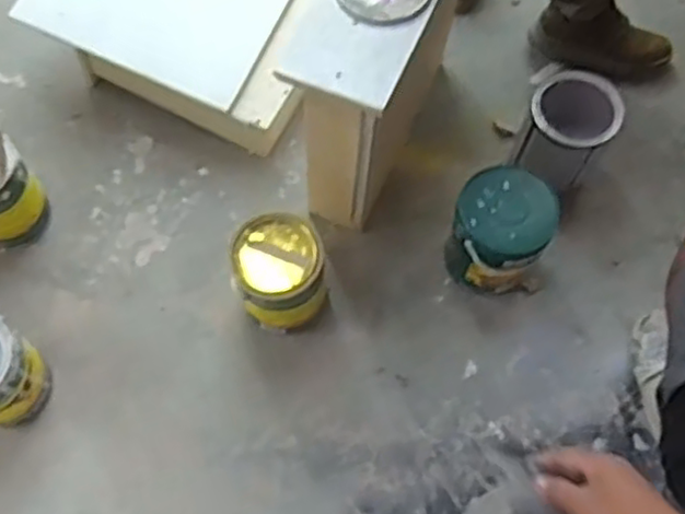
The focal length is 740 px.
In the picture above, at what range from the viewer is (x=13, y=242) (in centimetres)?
151.3

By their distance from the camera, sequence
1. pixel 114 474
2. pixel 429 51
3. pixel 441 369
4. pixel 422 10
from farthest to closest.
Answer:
pixel 429 51
pixel 441 369
pixel 114 474
pixel 422 10

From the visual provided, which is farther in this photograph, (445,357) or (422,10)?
(445,357)

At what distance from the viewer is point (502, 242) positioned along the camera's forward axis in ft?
4.31

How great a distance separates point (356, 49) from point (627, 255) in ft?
2.36

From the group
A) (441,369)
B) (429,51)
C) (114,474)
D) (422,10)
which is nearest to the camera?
(422,10)

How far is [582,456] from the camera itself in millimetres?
637

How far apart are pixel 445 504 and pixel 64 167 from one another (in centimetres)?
103.9

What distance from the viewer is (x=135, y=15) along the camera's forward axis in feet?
5.05

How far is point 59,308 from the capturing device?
1465mm

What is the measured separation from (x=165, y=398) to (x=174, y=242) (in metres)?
0.33

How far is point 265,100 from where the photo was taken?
1.49 meters

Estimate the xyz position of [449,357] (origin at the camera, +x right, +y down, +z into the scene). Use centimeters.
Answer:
(20.6, 19.7, 147.6)

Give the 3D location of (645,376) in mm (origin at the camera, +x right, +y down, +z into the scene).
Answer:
(553, 221, 1417)

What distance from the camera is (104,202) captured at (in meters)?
1.55

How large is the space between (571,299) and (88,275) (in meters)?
0.97

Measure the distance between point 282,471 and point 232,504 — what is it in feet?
0.35

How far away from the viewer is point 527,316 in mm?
1495

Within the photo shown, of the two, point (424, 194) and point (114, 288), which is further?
point (424, 194)

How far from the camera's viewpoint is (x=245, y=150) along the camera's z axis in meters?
1.56

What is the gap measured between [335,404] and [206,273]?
375 millimetres

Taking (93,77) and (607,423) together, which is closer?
(607,423)

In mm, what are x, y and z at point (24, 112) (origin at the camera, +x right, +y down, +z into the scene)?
(-720, -328, 1637)
